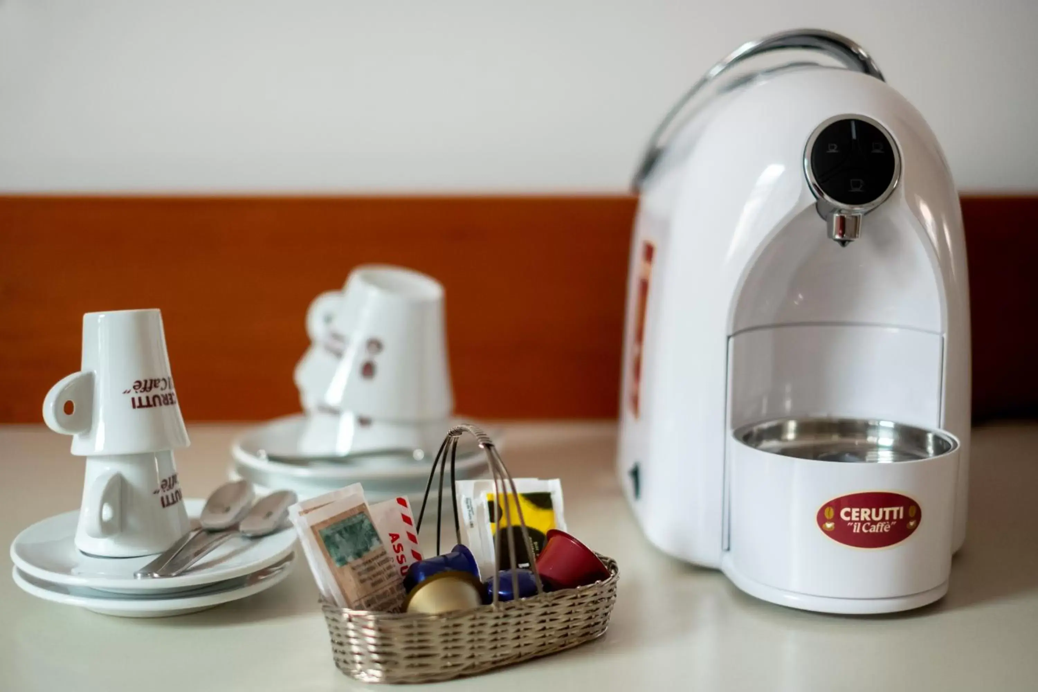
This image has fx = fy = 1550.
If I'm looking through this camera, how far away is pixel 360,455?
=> I'd estimate 0.867 m.
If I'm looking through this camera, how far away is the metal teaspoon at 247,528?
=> I'd estimate 0.716 m.
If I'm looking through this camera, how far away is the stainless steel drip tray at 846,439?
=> I'd estimate 0.755 m.
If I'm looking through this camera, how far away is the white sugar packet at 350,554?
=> I'd estimate 0.641 m.
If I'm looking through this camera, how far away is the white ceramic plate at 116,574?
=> I'd estimate 0.670 m.
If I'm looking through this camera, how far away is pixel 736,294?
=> I'd estimate 0.726 m.
